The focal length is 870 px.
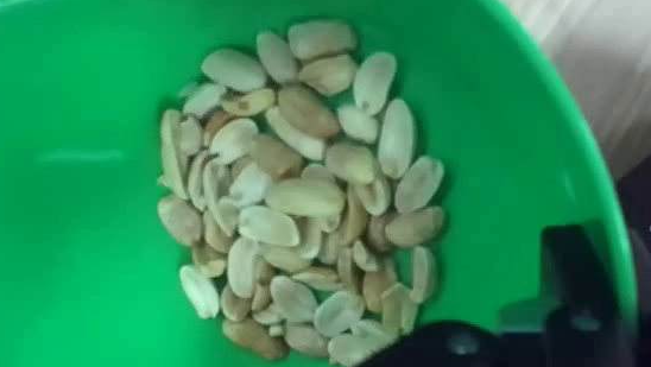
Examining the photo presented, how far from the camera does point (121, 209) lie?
0.794ft

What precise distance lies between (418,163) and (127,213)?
7.9 cm

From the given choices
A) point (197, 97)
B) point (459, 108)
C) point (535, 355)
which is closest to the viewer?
point (535, 355)

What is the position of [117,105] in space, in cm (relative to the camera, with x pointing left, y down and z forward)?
(5.2, -2.0, 22.9)

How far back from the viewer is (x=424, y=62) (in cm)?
21.2

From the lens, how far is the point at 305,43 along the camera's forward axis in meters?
0.22

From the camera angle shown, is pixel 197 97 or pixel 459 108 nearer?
pixel 459 108

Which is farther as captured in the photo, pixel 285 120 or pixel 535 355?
pixel 285 120

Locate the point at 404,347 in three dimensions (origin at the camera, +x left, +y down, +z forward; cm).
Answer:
(-1.1, 2.3, 12.0)

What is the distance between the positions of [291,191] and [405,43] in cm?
5.1

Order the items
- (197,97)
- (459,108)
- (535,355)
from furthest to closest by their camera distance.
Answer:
(197,97) → (459,108) → (535,355)

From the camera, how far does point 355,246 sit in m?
0.23

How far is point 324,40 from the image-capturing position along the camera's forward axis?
221mm

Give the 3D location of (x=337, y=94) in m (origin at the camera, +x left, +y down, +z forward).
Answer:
(-0.004, -0.023, 0.229)

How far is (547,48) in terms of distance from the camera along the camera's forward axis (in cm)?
40.8

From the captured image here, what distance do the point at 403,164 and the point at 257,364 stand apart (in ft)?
0.23

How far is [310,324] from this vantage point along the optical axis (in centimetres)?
24.3

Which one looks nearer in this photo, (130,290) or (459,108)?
(459,108)

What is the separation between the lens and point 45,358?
0.22 m

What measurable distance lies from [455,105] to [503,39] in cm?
6.6

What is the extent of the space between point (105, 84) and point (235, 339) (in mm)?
77

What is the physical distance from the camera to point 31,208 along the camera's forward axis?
224mm

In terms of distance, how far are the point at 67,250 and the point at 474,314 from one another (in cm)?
10.4
